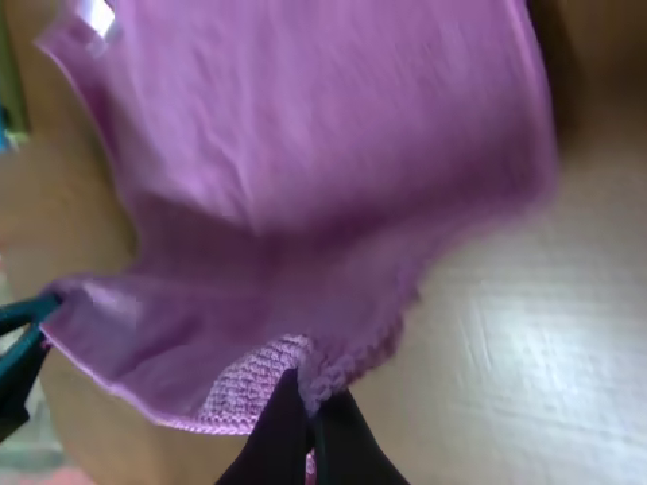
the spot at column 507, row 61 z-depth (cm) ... 12
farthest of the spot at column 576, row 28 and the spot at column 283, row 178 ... spot at column 283, row 178
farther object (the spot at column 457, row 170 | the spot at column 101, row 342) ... spot at column 101, row 342
